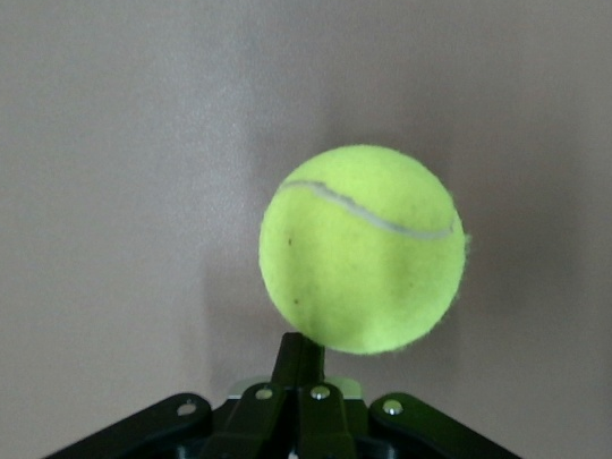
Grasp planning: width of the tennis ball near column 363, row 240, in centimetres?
6.2 centimetres
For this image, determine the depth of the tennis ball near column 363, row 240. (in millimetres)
119 millimetres
